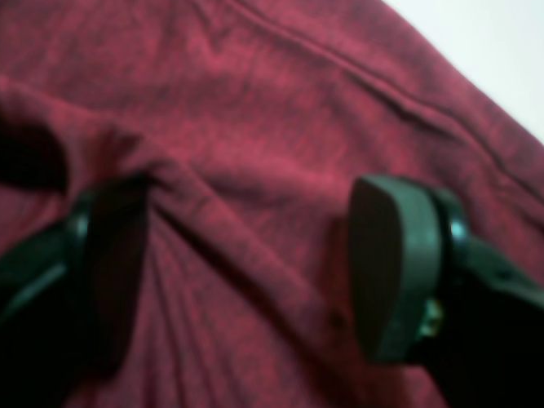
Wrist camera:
nearest to cam (point 382,393|point 422,38): point 382,393
point 351,114 depth value: 14 cm
point 153,48 camera distance: 14 cm
point 336,7 ↔ point 319,25 distance: 1 cm
distance from camera to point 319,25: 15 cm
point 158,27 observed depth: 14 cm
